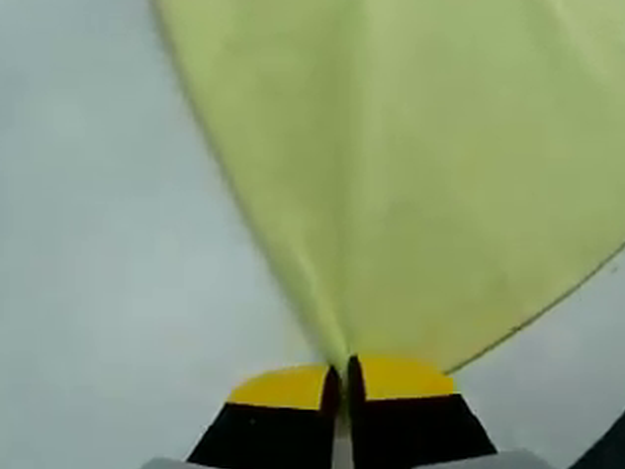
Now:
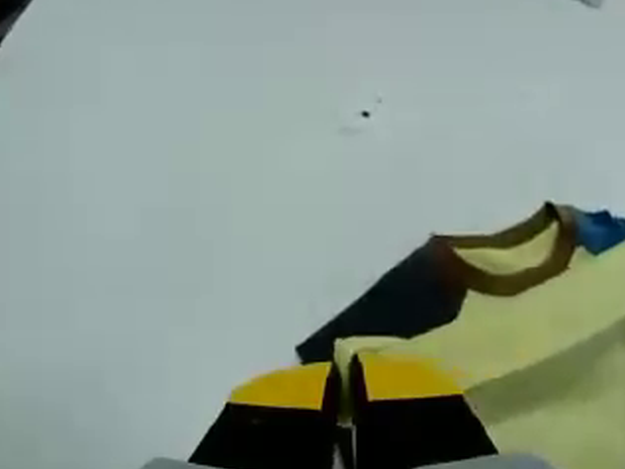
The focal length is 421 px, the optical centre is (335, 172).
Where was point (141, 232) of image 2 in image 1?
out of view
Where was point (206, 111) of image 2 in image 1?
out of view
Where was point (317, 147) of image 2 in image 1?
out of view
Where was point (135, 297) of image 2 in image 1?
out of view
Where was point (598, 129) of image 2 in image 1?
out of view
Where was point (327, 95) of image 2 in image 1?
out of view
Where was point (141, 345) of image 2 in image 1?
out of view
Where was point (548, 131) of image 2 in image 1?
out of view
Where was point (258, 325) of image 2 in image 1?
out of view
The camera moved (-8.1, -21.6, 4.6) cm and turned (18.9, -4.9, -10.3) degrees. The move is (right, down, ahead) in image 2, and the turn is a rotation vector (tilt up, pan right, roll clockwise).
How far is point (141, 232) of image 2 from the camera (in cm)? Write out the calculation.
Same point in image 1: out of view, so can't triangulate
Depth by eye ~ 28.8 cm
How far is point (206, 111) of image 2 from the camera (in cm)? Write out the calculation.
Same point in image 1: out of view, so can't triangulate
Depth by eye ~ 39.3 cm
